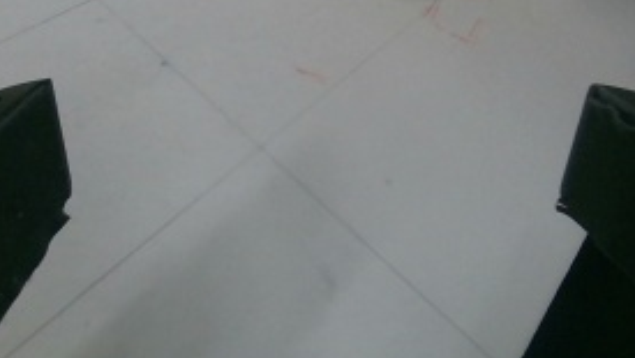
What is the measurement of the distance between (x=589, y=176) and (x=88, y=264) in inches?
4.91

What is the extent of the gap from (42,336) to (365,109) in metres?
0.13

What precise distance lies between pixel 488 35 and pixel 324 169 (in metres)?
0.12

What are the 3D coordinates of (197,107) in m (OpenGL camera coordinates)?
(-0.043, 0.026, -0.176)

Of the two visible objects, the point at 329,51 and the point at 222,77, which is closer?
the point at 222,77

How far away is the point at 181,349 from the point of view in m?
0.14

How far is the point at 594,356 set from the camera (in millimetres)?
171

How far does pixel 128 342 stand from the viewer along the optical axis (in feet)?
0.43

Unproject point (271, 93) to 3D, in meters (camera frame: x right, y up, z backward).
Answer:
(-0.018, 0.032, -0.187)

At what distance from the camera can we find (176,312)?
0.14 m

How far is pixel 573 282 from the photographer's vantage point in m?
0.18

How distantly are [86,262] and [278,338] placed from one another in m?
0.06

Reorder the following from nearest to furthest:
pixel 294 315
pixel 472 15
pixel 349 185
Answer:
1. pixel 294 315
2. pixel 349 185
3. pixel 472 15

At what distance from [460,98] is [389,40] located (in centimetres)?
4.0

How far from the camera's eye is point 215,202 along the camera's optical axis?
16.0 centimetres

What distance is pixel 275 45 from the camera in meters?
0.20

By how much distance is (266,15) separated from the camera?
0.21m

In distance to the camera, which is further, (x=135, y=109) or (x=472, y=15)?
(x=472, y=15)

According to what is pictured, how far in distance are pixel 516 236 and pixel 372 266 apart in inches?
2.27

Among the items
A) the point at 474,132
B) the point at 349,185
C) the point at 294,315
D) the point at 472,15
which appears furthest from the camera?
the point at 472,15

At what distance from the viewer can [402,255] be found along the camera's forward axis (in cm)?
16.9

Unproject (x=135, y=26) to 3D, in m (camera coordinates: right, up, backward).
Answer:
(-0.071, 0.059, -0.185)

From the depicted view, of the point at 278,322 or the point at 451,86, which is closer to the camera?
the point at 278,322
